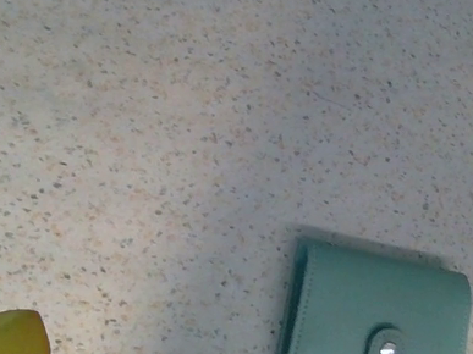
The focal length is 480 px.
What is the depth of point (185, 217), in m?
0.261
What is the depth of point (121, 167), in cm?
25.6
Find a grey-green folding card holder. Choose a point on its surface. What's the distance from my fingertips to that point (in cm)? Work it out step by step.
Where the fingertips would meet: pixel (281, 338), depth: about 9.3 cm
Grey-green folding card holder: pixel (374, 330), depth: about 25.6 cm
Forward = object depth - fingertip depth = 25.6 - 9.3 = 16.3 cm
Right of the fingertips: about 5.3 cm
Down from the fingertips: about 5.6 cm
Distance = sqrt(forward^2 + right^2 + down^2) = sqrt(16.3^2 + 5.3^2 + 5.6^2) = 18.0 cm
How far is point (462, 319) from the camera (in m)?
0.273
